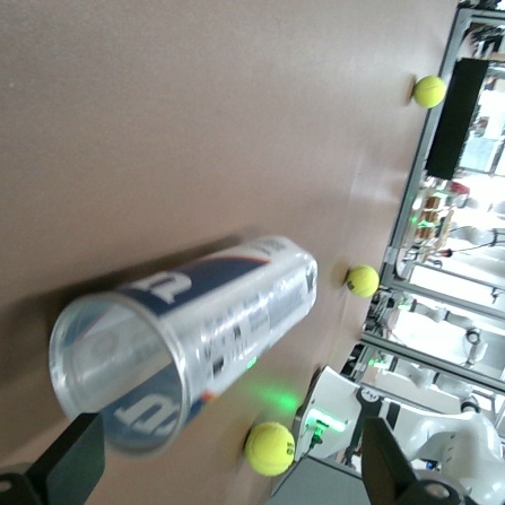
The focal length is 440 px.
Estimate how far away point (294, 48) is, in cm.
34.4
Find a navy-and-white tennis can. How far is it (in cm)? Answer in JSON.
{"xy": [142, 350], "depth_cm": 19.9}
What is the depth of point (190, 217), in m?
0.28
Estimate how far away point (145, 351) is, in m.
0.20
